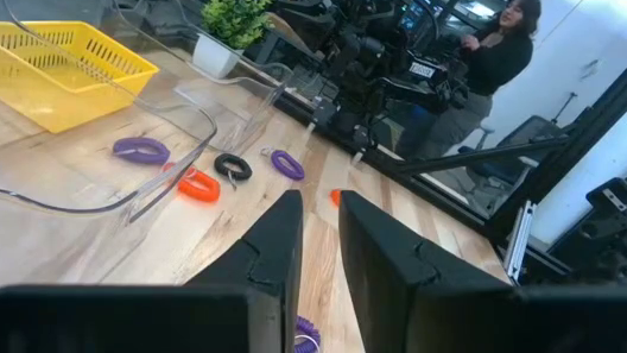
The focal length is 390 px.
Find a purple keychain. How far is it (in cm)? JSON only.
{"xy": [127, 145], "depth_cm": 41.0}
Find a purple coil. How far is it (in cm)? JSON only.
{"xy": [304, 327], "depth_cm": 31.3}
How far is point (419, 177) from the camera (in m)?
0.795
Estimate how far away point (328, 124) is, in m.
0.776
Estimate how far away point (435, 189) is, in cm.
79.9
